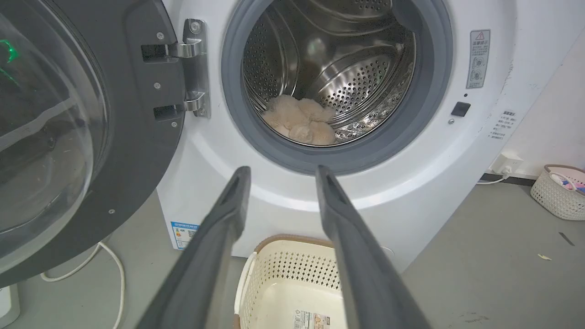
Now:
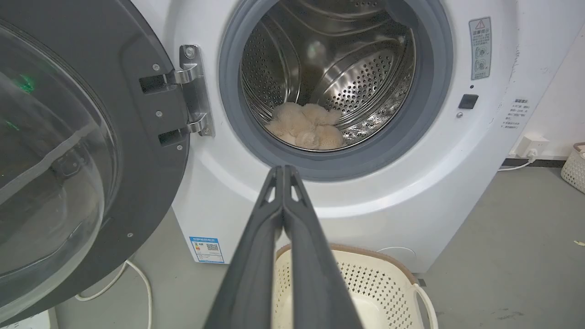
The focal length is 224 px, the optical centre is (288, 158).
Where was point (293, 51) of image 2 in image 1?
[293, 45]
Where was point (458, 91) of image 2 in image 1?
[452, 98]
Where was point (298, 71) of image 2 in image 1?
[296, 66]
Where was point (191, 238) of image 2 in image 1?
[172, 224]
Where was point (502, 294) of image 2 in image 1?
[471, 299]
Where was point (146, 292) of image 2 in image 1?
[119, 276]
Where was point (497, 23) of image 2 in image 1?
[495, 36]
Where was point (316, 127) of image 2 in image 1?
[310, 122]
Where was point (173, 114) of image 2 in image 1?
[171, 89]
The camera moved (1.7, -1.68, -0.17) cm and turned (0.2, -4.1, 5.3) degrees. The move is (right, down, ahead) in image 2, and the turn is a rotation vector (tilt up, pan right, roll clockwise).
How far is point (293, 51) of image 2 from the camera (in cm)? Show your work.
Same point in image 1: (293, 45)
Lens distortion: small
Corrected for the turn = (293, 45) rotated by (-0.2, 4.1, -5.3) degrees = (299, 45)
Shift in x = 299 - 293 = 6 px, too small to triangulate
Estimated depth ≈ 65.1 cm
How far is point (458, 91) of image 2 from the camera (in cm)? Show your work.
Same point in image 1: (452, 98)
Lens distortion: small
Corrected for the turn = (452, 98) rotated by (-0.2, 4.1, -5.3) degrees = (471, 79)
Shift in x = 471 - 458 = 13 px
Pixels from centre = 471 - 288 = 183 px
Depth = (focal length × move right - pixels from centre × move ahead) / shift = (224 × 1.7 - 183 × (-0.17)) / 13 = (380.8 - (-31.11)) / 13 = 411.91 / 13 = 31.7 cm
